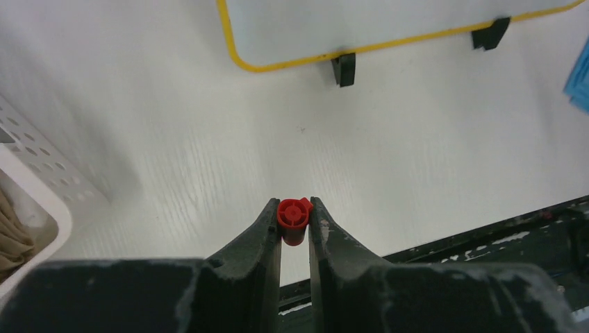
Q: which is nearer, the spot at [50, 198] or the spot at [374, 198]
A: the spot at [50, 198]
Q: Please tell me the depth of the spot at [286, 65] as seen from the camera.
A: roughly 24.5 cm
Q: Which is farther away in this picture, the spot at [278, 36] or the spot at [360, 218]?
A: the spot at [360, 218]
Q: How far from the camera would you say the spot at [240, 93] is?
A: roughly 26.9 cm
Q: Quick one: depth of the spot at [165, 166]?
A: roughly 26.3 cm
